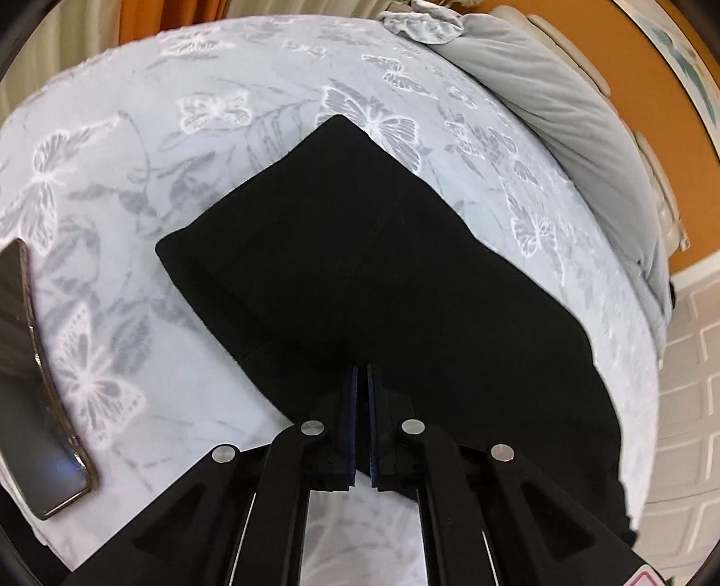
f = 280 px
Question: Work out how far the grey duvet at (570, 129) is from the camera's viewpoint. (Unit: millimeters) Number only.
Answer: 511

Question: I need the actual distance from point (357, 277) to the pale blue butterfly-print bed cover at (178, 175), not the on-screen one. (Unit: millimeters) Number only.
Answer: 140

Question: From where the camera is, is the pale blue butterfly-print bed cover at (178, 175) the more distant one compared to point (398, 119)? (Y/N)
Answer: N

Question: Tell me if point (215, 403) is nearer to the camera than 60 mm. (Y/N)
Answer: N

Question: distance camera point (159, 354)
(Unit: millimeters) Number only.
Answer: 118

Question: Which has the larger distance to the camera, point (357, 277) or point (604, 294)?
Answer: point (604, 294)

